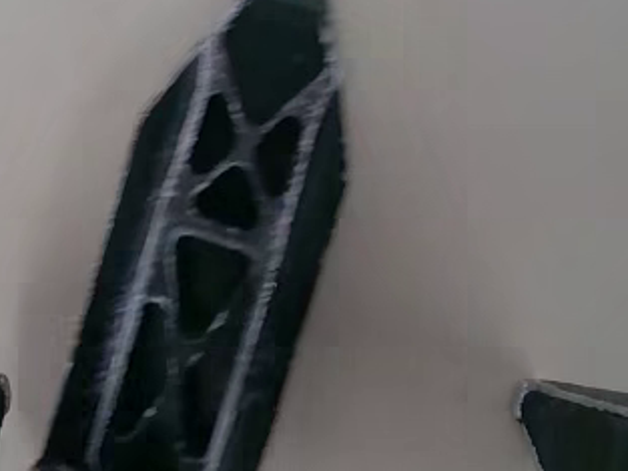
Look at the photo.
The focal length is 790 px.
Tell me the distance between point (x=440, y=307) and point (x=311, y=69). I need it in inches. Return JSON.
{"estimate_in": 1.4}
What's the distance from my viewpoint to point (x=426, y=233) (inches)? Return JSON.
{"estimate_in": 4.3}
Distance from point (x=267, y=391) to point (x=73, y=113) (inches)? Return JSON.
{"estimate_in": 1.9}
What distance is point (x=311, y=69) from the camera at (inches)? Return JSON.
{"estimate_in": 4.0}
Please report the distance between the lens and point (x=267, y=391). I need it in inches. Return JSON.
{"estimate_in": 4.0}
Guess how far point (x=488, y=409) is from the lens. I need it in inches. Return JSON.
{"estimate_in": 4.3}
